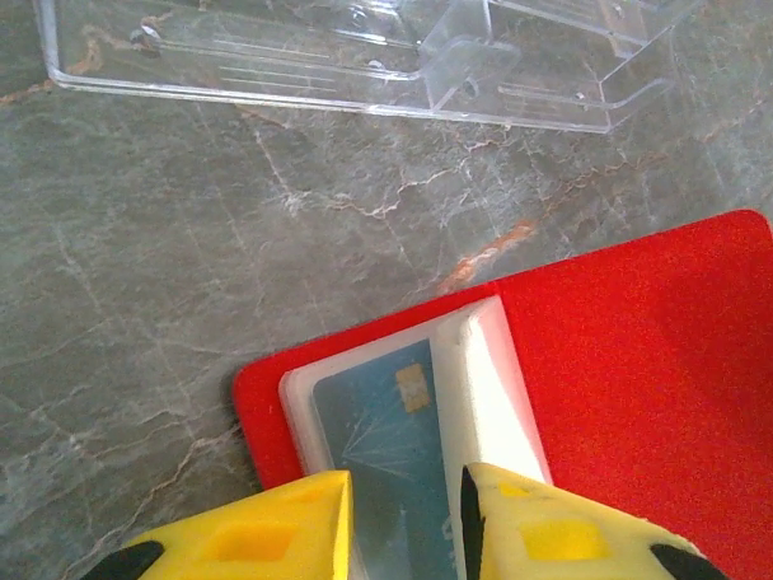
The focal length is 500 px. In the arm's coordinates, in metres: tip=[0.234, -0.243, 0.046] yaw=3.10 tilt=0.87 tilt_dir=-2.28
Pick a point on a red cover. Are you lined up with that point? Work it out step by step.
Red cover: at (636, 369)
Where the gripper would land if lowered vertically: (365, 482)
Offset right in the image ≈ 0.072 m
Offset up in the image ≈ 0.025 m
Image right, in the arm's axes = (cos(yaw), sin(yaw)) = (cos(3.10), sin(3.10)) = (-0.999, 0.042)
Image up, in the arm's axes = (-sin(yaw), cos(yaw)) = (-0.042, -0.999)
Move = offset right * image right + offset up * image up = 0.072 * (-0.999, 0.042) + 0.025 * (-0.042, -0.999) = (-0.073, -0.022) m
Goal = tip + move = (0.234, -0.243) + (-0.073, -0.022) = (0.161, -0.265) m
Length of the move = sqrt((-0.073)^2 + (-0.022)^2) = 0.076 m
Lined up (within 0.02 m)? 0.076 >= 0.02, so no
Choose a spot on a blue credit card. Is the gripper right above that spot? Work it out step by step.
Blue credit card: at (388, 445)
Where the gripper would land if lowered vertically: (365, 482)
Offset right in the image ≈ 0.006 m
Offset up in the image ≈ 0.007 m
Image right, in the arm's axes = (cos(yaw), sin(yaw)) = (cos(3.10), sin(3.10)) = (-0.999, 0.042)
Image up, in the arm's axes = (-sin(yaw), cos(yaw)) = (-0.042, -0.999)
Move = offset right * image right + offset up * image up = 0.006 * (-0.999, 0.042) + 0.007 * (-0.042, -0.999) = (-0.006, -0.007) m
Goal = tip + move = (0.234, -0.243) + (-0.006, -0.007) = (0.228, -0.250) m
Length of the move = sqrt((-0.006)^2 + (-0.007)^2) = 0.009 m
Lined up (within 0.02 m)? 0.009 < 0.02, so yes
